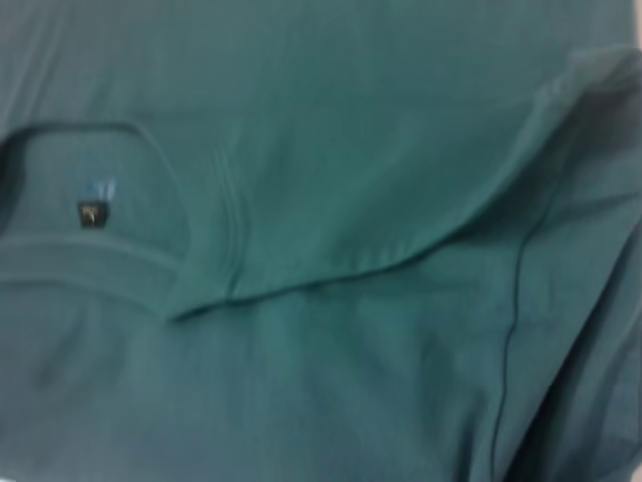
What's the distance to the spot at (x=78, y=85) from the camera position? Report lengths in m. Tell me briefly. I'd estimate 0.378 m.
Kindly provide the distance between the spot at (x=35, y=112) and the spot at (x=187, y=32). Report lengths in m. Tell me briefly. ~0.109 m
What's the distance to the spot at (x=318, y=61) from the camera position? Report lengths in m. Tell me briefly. The spot at (x=318, y=61) sits about 0.335 m away.
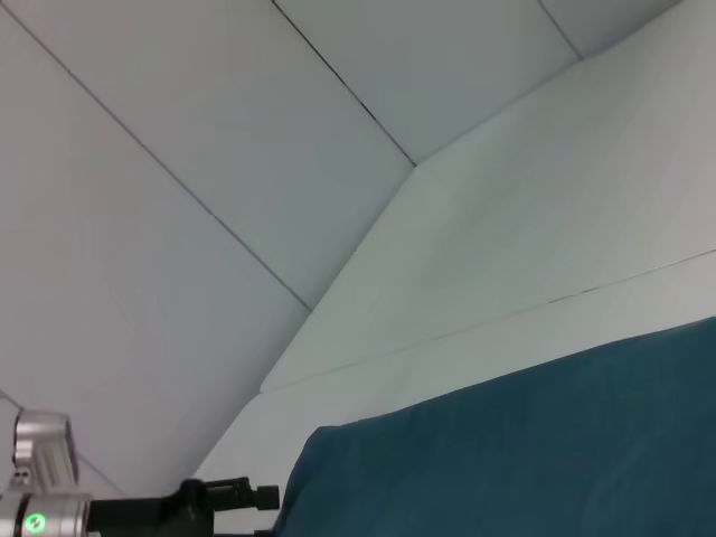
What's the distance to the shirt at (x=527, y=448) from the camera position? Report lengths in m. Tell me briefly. I'd estimate 0.436 m.
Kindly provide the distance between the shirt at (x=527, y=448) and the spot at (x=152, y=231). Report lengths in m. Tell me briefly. ~0.762 m
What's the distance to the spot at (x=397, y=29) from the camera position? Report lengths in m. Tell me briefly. The spot at (x=397, y=29) sits about 1.150 m away.
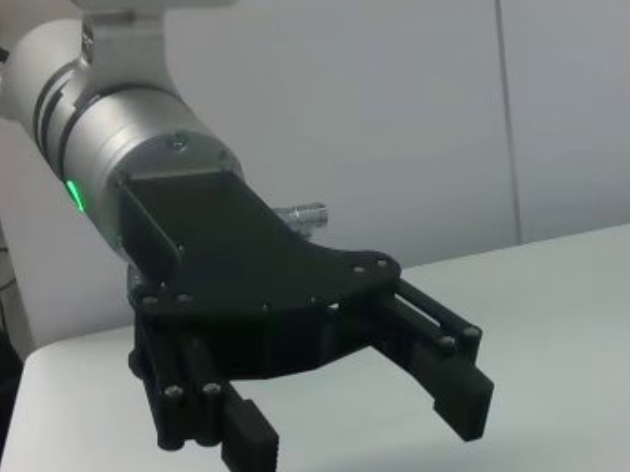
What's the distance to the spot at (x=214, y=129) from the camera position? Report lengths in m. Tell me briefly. I'd estimate 0.924 m.
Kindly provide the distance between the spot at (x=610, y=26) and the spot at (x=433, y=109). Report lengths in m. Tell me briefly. ~0.158 m
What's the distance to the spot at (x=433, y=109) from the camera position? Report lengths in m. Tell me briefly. The spot at (x=433, y=109) sits about 0.930 m away.
